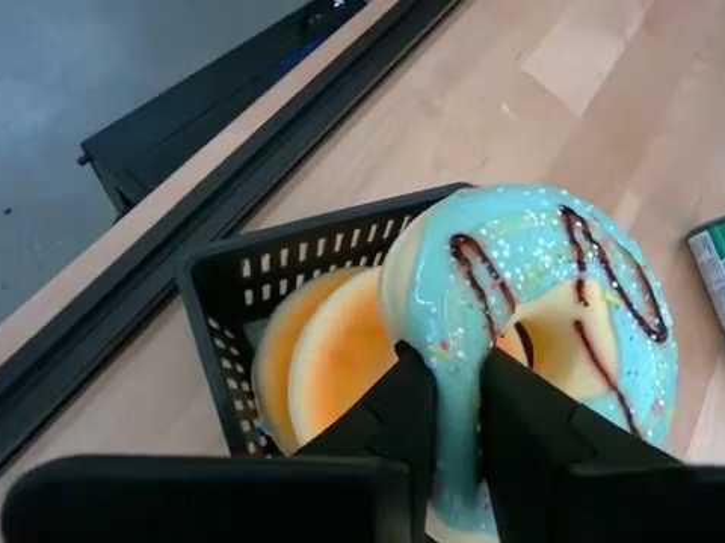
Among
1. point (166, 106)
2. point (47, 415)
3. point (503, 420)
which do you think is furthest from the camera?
point (166, 106)

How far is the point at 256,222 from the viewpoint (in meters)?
0.22

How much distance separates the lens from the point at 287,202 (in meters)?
0.23

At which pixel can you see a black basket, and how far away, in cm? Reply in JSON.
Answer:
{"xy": [243, 287], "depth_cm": 18.2}

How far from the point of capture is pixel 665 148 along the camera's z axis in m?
0.30

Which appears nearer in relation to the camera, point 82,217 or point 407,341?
point 407,341

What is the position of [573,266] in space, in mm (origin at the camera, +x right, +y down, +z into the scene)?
(47, -1, 104)

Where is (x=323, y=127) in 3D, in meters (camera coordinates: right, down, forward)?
(-0.018, -0.070, 0.239)

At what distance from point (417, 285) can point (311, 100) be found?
171 millimetres

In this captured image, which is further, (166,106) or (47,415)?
(166,106)

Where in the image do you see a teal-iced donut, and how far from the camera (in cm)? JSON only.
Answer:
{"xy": [552, 279], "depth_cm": 10.2}

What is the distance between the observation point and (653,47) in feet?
1.09

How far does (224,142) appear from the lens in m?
0.23

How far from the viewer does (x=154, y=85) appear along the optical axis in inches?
48.09

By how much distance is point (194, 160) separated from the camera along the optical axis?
224 mm

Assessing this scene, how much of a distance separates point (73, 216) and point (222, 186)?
103.5 centimetres

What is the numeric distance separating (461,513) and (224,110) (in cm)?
65.5

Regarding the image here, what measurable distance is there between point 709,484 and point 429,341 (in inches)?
2.36

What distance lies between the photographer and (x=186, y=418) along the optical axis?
0.628 feet

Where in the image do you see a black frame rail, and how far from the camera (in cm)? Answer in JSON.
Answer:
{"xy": [230, 187], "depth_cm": 21.7}
